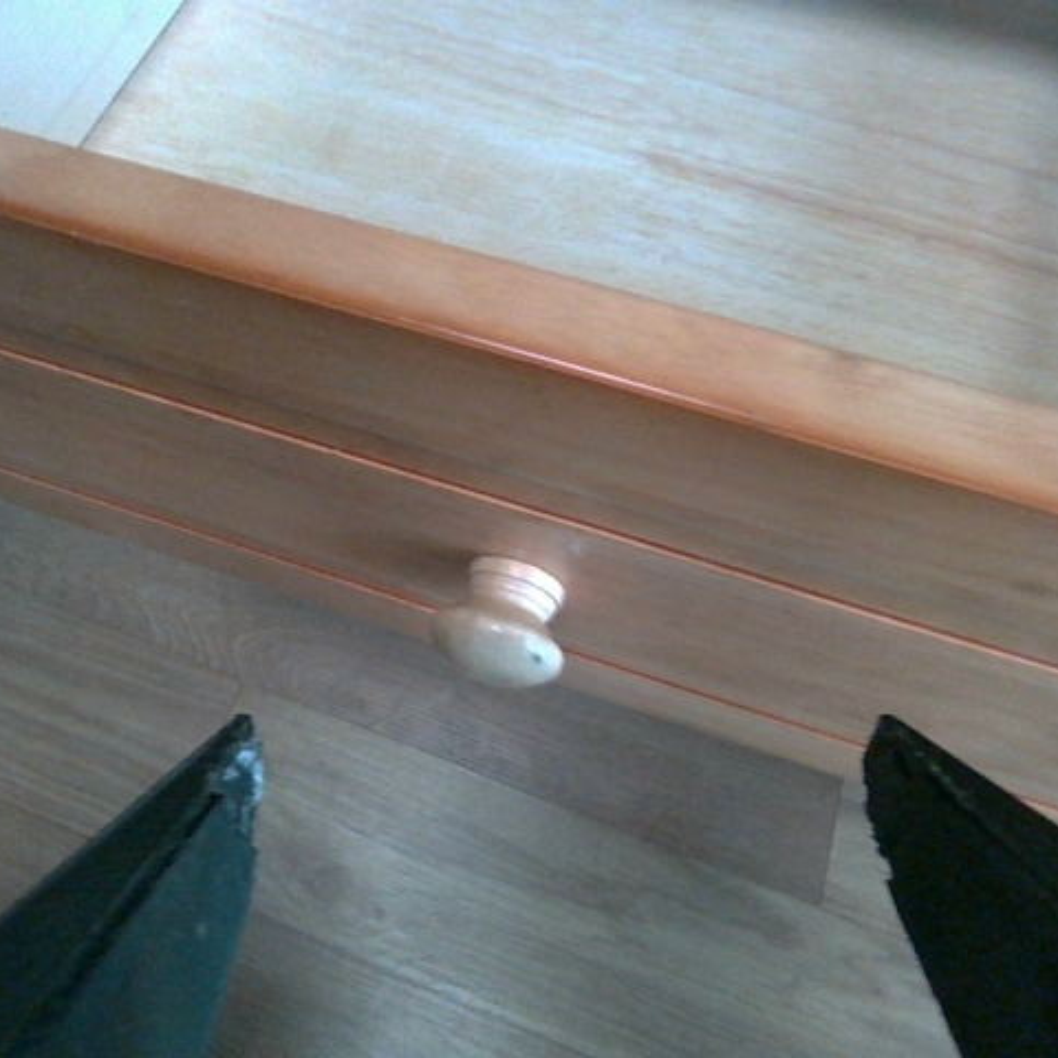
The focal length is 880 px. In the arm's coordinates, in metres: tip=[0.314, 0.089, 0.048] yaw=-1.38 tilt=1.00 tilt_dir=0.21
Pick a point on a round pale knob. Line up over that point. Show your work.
Round pale knob: pixel (497, 638)
Going straight down, the gripper lands at: (503, 936)
Offset right in the picture: about -0.005 m
Offset up in the picture: about 0.029 m
Picture right, in the arm's axes = (cos(yaw), sin(yaw)) = (cos(-1.38), sin(-1.38)) = (0.190, -0.982)
Picture up, in the arm's axes = (-sin(yaw), cos(yaw)) = (0.982, 0.190)
Move = offset right * picture right + offset up * picture up = -0.005 * (0.190, -0.982) + 0.029 * (0.982, 0.190) = (0.028, 0.010) m
Goal = tip + move = (0.314, 0.089) + (0.028, 0.010) = (0.342, 0.099) m
Distance to move = sqrt(0.028^2 + 0.010^2) = 0.030 m
Lined up to begin with (within 0.02 m)? 0.030 >= 0.02, so no
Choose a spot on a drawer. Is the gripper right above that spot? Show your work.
Drawer: pixel (662, 616)
Going straight down, the gripper lands at: (503, 936)
Offset right in the picture: about 0.025 m
Offset up in the picture: about 0.036 m
Picture right, in the arm's axes = (cos(yaw), sin(yaw)) = (cos(-1.38), sin(-1.38)) = (0.190, -0.982)
Picture up, in the arm's axes = (-sin(yaw), cos(yaw)) = (0.982, 0.190)
Move = offset right * picture right + offset up * picture up = 0.025 * (0.190, -0.982) + 0.036 * (0.982, 0.190) = (0.040, -0.018) m
Goal = tip + move = (0.314, 0.089) + (0.040, -0.018) = (0.354, 0.071) m
Distance to move = sqrt(0.040^2 + (-0.018)^2) = 0.044 m
Lined up (within 0.02 m)? 0.044 >= 0.02, so no
